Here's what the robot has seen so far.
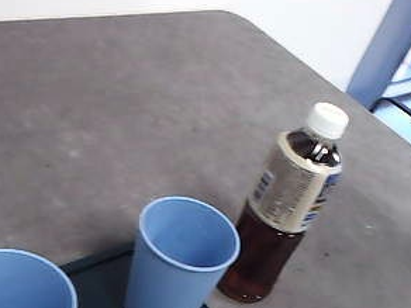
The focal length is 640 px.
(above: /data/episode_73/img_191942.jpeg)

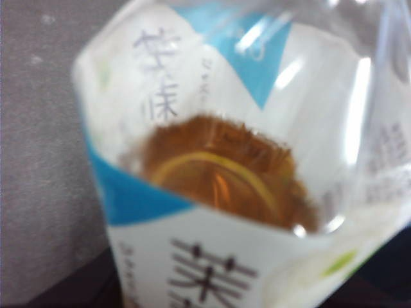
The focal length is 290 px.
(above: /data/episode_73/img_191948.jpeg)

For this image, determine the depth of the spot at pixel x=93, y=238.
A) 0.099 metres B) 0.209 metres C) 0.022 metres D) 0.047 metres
B)
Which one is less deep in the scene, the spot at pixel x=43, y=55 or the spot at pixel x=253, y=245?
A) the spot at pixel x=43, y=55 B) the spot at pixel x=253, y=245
B)
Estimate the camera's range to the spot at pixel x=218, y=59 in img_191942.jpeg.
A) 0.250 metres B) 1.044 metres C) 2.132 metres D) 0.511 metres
B)
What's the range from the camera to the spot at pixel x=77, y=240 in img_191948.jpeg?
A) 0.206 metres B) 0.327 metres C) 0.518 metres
A)
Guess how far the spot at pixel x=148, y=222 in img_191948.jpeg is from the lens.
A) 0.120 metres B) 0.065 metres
A)
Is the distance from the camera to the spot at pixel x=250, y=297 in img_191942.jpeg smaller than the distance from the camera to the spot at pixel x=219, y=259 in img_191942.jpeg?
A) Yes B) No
B)
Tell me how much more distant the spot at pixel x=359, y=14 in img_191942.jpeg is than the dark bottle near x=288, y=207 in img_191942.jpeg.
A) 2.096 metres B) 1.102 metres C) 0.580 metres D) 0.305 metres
B)
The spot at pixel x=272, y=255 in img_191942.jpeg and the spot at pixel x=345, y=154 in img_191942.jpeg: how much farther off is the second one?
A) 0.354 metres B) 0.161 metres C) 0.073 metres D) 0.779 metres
A)
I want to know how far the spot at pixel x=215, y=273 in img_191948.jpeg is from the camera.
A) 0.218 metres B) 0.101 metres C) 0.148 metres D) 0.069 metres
D)
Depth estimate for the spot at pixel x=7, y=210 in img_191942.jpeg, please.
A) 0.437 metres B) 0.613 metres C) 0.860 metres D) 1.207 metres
B)
